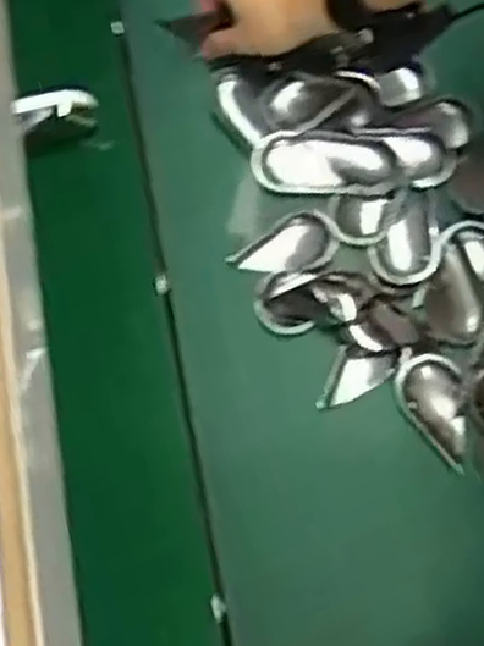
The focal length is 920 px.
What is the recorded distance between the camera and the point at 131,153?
0.853 meters

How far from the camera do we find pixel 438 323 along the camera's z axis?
72.7 cm

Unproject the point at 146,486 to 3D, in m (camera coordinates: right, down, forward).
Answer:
(-0.084, 0.143, 0.872)

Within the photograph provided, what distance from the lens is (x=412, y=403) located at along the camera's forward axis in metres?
0.726

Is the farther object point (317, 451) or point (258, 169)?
point (317, 451)

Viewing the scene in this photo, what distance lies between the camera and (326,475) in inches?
34.98

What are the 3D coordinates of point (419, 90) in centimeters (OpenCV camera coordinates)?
(15.6, -20.3, 78.0)

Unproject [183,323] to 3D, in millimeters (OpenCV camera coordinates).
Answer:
(-53, -2, 877)

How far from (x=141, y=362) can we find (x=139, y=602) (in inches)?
8.15

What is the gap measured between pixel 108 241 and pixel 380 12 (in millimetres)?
316

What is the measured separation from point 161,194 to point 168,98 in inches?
3.83

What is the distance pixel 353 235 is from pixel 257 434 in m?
0.230

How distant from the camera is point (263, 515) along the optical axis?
882 millimetres

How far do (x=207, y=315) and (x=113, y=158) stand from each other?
17.2 cm

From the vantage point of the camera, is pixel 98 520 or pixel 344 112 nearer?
pixel 344 112

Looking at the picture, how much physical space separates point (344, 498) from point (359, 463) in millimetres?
35

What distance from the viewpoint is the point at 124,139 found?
856mm

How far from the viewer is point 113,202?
2.683 ft

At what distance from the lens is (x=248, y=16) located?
71.2cm

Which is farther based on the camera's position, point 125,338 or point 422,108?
point 125,338

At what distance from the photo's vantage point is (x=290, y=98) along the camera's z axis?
771 mm
